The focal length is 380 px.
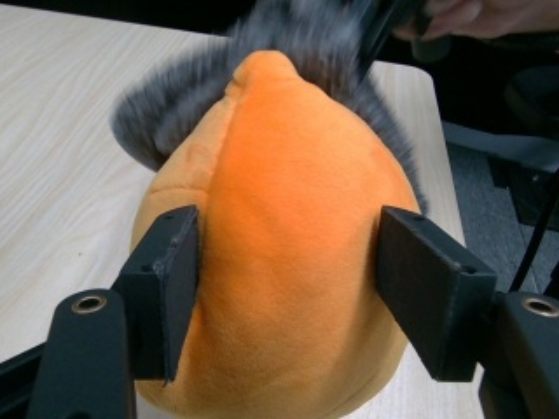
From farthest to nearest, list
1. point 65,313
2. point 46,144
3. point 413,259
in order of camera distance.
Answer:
point 46,144
point 413,259
point 65,313

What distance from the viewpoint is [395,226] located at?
88 millimetres

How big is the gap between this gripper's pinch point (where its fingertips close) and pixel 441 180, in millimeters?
232

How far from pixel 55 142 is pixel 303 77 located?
0.249 metres

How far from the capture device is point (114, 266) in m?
0.222

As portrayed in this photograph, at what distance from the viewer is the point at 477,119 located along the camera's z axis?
125.1cm

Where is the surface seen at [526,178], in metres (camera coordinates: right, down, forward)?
(0.863, -0.107, 1.379)

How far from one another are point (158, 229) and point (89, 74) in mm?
367

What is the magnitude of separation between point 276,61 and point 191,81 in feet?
0.154

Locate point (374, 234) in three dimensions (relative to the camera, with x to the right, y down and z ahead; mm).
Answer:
(23, 6, 96)

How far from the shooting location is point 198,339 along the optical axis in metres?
0.087

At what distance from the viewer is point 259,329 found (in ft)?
0.274

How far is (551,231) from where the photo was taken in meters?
1.237

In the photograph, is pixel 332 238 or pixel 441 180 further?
pixel 441 180

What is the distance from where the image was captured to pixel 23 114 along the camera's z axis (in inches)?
12.47

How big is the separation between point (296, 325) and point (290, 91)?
62 mm

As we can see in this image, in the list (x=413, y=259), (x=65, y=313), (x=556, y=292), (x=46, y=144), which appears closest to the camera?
(x=65, y=313)

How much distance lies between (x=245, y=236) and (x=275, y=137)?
28 mm

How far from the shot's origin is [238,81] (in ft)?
0.364

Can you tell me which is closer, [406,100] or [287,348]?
[287,348]

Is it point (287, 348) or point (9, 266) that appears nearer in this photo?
point (287, 348)

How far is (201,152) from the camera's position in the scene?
0.327 feet

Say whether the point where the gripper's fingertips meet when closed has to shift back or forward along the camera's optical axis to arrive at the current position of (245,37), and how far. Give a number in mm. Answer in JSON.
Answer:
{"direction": "forward", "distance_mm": 20}

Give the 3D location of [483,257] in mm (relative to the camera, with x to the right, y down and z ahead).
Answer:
(587, 139, 1134)

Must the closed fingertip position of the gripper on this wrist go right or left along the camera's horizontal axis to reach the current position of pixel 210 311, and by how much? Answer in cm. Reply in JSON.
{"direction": "left", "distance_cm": 1.8}

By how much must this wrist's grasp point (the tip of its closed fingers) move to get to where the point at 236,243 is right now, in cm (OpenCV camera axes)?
(-1.2, 0.0, -2.6)

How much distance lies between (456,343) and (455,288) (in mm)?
11
